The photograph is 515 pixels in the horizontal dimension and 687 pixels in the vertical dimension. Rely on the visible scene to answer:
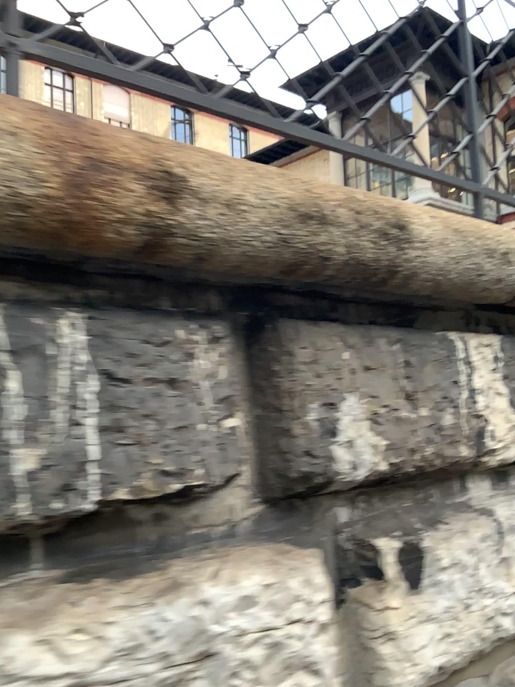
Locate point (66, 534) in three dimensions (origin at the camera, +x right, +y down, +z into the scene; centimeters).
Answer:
(-29, 29, 106)

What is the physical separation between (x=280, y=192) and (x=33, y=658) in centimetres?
78

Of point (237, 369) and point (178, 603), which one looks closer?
point (178, 603)

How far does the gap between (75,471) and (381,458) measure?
69 cm

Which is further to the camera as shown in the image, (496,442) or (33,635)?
(496,442)

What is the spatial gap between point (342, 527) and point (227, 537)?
0.94 feet

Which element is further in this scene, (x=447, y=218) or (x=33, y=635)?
(x=447, y=218)

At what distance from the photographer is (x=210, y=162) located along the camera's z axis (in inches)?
42.2

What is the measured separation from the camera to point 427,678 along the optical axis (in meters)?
1.42

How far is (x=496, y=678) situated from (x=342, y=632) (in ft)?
1.88

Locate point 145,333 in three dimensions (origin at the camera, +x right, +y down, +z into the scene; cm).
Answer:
(-18, -2, 110)

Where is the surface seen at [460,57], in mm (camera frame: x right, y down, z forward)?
(582, -819, 2024)

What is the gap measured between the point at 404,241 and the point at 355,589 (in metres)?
0.70

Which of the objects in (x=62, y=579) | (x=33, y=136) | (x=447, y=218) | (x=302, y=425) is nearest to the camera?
(x=33, y=136)

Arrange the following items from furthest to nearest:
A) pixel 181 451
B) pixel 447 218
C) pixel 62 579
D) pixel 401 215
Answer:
pixel 447 218, pixel 401 215, pixel 181 451, pixel 62 579

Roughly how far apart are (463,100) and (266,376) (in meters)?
1.20

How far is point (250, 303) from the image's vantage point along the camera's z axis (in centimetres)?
136

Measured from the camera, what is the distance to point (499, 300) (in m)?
1.74

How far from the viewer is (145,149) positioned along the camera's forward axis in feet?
3.24

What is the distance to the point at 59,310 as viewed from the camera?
1015mm

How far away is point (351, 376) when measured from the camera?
1.41 metres

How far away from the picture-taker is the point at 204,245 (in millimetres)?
1088

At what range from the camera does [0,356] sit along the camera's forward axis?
0.94 m
